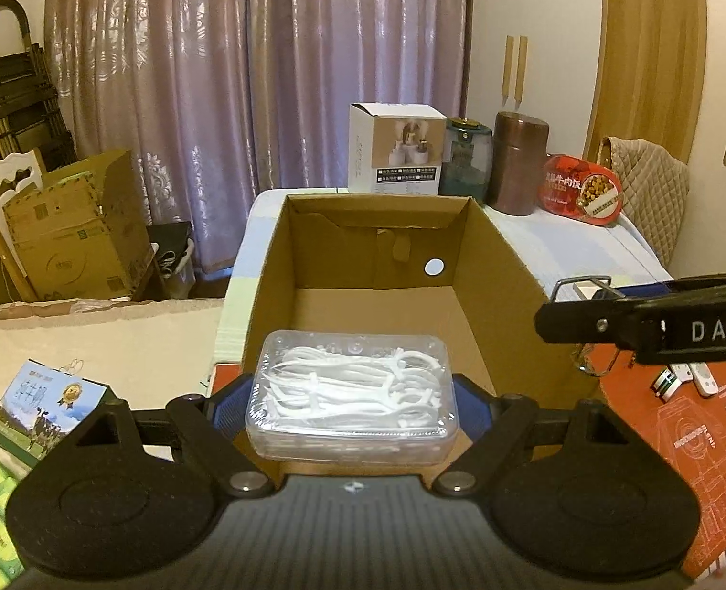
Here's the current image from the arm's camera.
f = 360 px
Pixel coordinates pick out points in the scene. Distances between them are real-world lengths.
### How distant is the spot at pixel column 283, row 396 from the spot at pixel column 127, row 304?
That's roughly 93.6 centimeters.

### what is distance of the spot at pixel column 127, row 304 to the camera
It's roughly 83.4 centimeters from the lens.

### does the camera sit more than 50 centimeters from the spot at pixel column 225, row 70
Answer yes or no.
yes

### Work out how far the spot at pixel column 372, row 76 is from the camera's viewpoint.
123.8 centimeters.

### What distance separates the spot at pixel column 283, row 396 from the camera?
13.3 centimeters or so.

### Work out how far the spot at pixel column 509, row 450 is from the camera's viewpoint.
7.0 centimeters from the camera.

